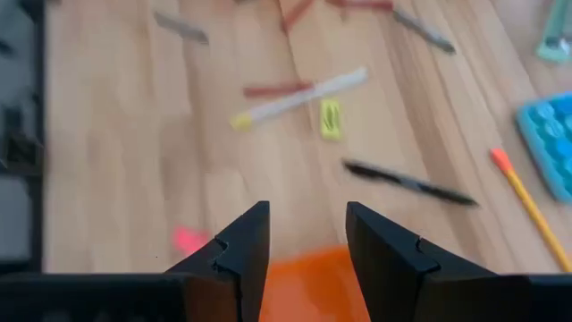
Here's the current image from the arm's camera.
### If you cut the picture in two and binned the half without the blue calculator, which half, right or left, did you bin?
Left.

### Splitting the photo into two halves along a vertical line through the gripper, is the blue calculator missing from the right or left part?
Left.

